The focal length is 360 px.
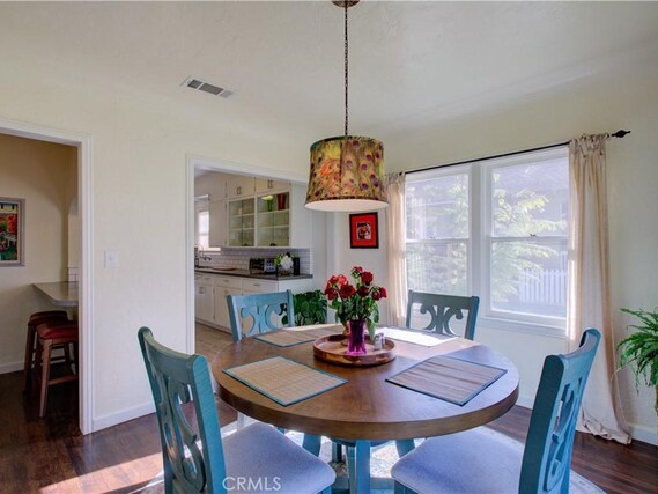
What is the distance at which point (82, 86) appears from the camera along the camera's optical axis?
2.34m

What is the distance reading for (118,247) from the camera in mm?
2531

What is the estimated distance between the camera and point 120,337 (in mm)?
2547

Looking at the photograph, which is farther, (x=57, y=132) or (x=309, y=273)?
(x=309, y=273)

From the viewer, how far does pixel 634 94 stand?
2.41 meters

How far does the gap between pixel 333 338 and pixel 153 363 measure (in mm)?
990

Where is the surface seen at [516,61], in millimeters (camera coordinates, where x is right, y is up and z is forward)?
(1162, 1154, 2274)

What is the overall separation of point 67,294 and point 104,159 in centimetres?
131

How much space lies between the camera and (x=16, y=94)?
82.8 inches

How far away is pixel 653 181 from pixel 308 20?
92.0 inches

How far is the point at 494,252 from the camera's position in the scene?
3.10 m

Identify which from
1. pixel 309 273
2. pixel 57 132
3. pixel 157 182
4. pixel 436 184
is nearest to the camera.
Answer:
pixel 57 132

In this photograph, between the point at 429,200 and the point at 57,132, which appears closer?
the point at 57,132

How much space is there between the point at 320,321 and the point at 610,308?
2.79m

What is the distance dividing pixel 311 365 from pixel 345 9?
1664 millimetres

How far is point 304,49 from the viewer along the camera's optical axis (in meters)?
2.05

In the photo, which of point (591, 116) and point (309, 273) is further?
point (309, 273)

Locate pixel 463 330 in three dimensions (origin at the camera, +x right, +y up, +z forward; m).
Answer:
(1.20, -0.75, 3.26)

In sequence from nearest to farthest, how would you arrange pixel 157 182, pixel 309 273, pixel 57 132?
pixel 57 132 → pixel 157 182 → pixel 309 273

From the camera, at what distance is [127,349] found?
2582 mm

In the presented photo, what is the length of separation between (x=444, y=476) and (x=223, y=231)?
516cm

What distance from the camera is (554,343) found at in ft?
9.02

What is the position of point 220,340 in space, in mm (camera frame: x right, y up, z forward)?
(-1466, -1255, 4723)
